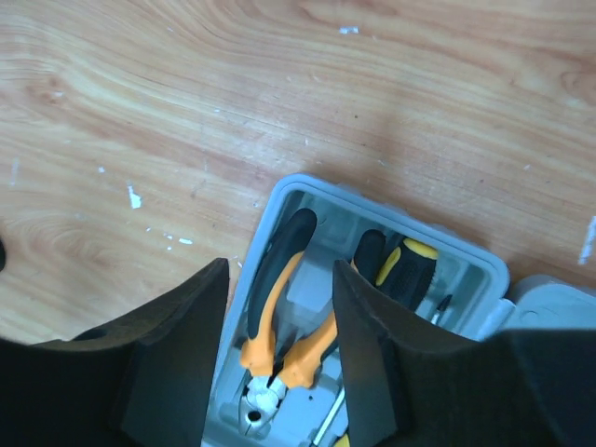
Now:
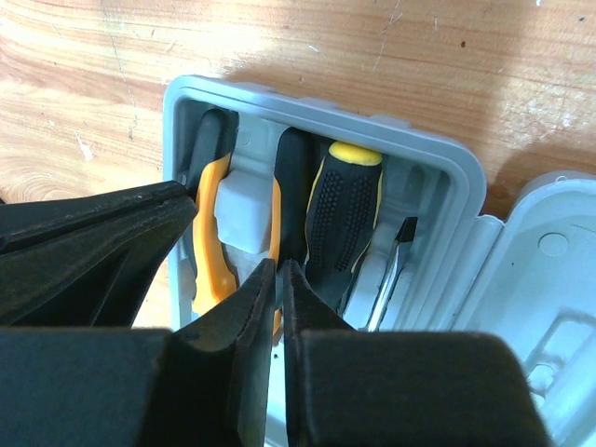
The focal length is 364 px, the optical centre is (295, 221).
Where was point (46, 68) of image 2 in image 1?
[115, 124]
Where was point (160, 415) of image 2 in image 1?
on the gripper
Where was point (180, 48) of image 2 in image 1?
[268, 139]
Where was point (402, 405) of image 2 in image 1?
on the gripper
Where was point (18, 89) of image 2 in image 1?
[71, 135]
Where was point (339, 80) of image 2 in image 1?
[396, 186]
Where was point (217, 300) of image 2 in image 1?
[267, 344]
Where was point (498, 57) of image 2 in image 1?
[502, 192]
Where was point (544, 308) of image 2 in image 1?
hidden
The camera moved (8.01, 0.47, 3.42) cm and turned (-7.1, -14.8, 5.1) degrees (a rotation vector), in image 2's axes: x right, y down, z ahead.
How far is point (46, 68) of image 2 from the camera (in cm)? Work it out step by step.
Same point in image 1: (115, 124)
Lens distortion: small
With the camera's turn undone = (115, 124) rotated by (7.1, 14.8, -5.1) degrees = (207, 97)
Disparity in x = 207 - 46 = 161 px
Pixels from centre = 207 - 295 = -88 px
Depth = (focal length · move right - pixels from centre · move ahead) / disparity = (364 · 8.01 - (-88) · 3.42) / 161 = (2915.64 - (-300.96)) / 161 = 3216.6 / 161 = 20.0 cm
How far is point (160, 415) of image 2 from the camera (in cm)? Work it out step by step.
Same point in image 1: it moves with the camera, so can't triangulate
Estimated depth ≈ 3.0 cm
